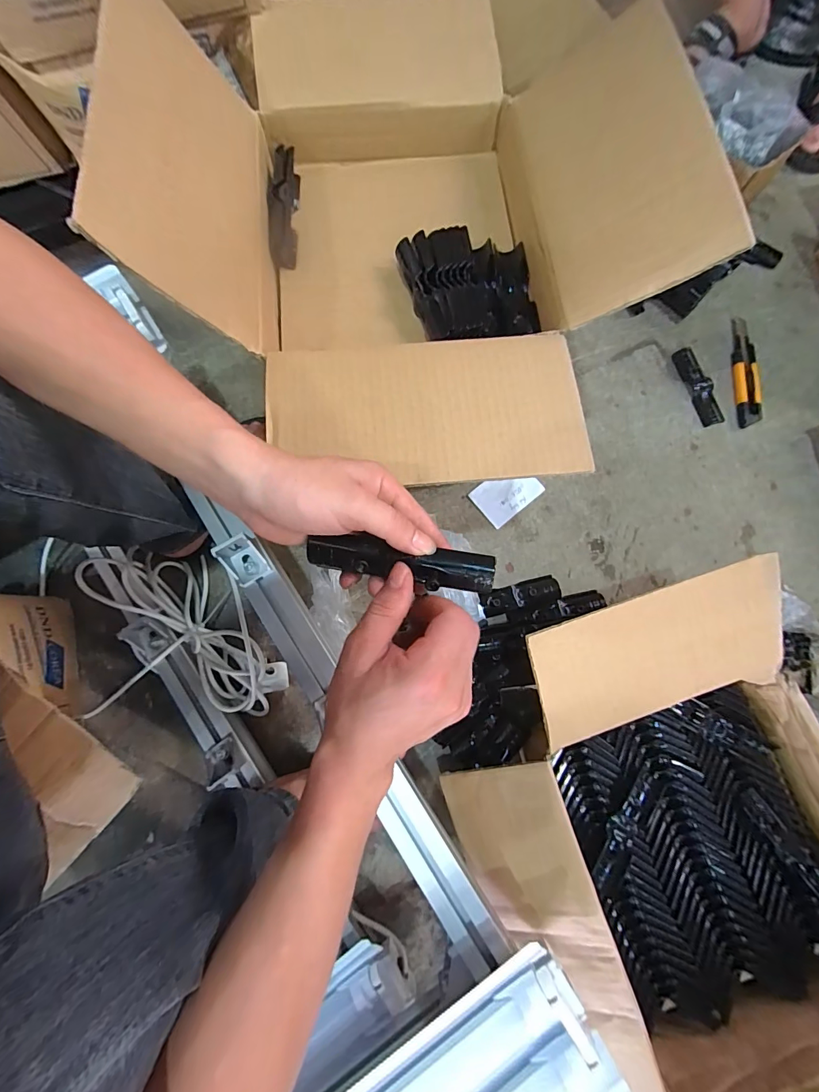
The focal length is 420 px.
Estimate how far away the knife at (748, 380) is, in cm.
65.0
